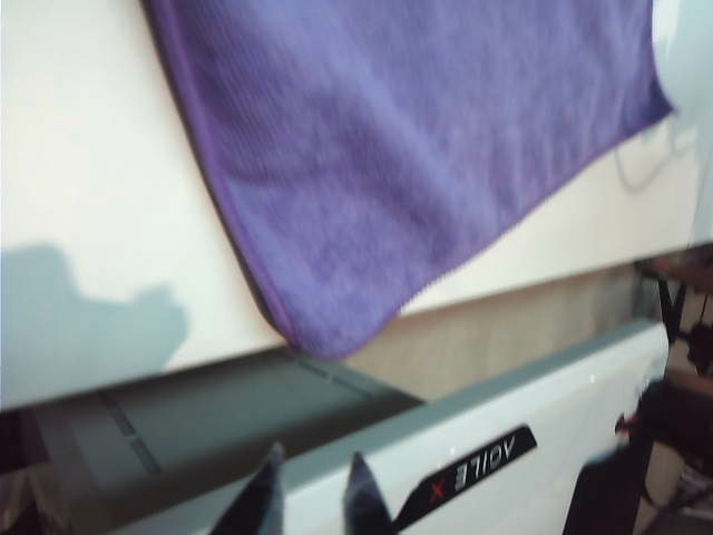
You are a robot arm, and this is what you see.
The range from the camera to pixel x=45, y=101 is 12.1cm.
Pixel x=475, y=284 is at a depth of 25.8cm.
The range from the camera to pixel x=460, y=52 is 20.6cm.
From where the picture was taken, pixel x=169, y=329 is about 15.6cm away.
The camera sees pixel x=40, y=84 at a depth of 11.9cm.
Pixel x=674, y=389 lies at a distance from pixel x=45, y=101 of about 53.6cm.
